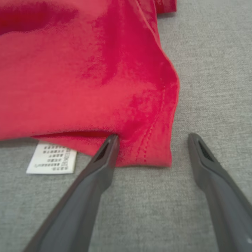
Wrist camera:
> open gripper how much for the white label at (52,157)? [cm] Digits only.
1.8
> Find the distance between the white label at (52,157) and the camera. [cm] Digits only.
10.1
